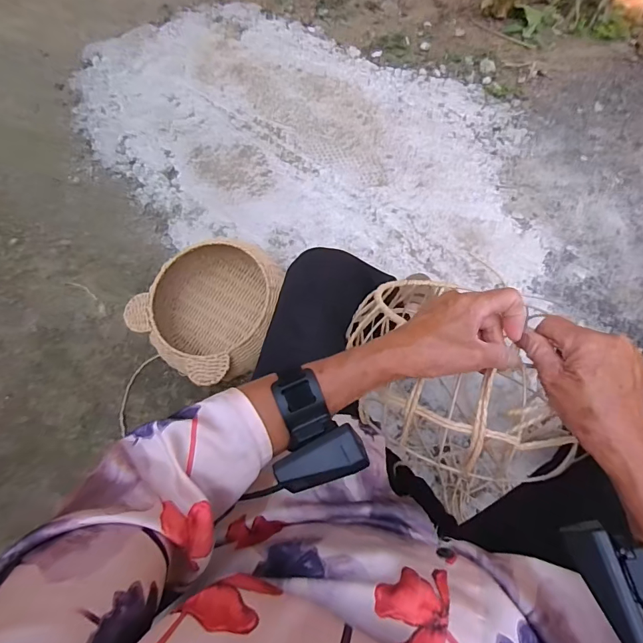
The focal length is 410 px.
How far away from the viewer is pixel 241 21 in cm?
137.2

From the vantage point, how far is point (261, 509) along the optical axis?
1.243ft

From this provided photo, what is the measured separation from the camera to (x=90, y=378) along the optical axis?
3.009 feet

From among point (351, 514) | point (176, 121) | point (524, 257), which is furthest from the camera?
point (176, 121)

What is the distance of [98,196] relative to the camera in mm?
1104

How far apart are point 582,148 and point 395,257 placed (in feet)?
2.172

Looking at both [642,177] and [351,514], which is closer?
[351,514]

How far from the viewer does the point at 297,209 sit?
1064 millimetres

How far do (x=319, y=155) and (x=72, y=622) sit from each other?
113.8cm

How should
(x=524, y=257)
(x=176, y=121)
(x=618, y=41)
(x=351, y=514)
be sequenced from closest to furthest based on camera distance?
(x=351, y=514), (x=524, y=257), (x=176, y=121), (x=618, y=41)

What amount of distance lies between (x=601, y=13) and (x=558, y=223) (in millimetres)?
854

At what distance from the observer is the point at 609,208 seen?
3.567 feet

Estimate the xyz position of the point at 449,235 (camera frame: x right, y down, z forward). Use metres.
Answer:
(0.328, -0.222, 1.044)

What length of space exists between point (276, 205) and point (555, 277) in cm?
72.4

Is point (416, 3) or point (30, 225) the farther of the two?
point (416, 3)

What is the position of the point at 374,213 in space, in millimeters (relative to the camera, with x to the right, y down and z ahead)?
(137, -283, 1064)

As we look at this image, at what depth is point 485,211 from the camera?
107.6 cm

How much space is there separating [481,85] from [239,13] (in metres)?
0.868

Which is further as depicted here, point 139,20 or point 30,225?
point 139,20

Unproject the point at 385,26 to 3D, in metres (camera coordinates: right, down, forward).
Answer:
(0.224, -1.023, 1.384)

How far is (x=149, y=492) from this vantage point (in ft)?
0.890

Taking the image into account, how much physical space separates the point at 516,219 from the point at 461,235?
0.161 m

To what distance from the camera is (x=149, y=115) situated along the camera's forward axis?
1.192 meters
